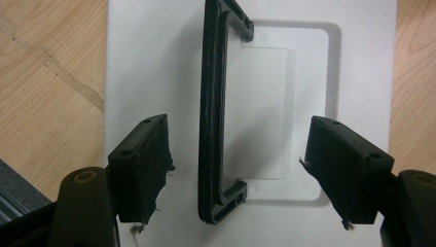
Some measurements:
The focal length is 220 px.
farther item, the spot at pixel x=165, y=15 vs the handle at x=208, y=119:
The spot at pixel x=165, y=15.
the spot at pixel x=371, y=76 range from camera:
13.8 centimeters.
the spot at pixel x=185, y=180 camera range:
14.8 centimeters.
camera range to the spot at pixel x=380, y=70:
13.8 centimeters.
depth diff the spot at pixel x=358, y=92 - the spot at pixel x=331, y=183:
5.6 centimeters.
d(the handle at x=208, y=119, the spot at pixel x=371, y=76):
11.2 centimeters.
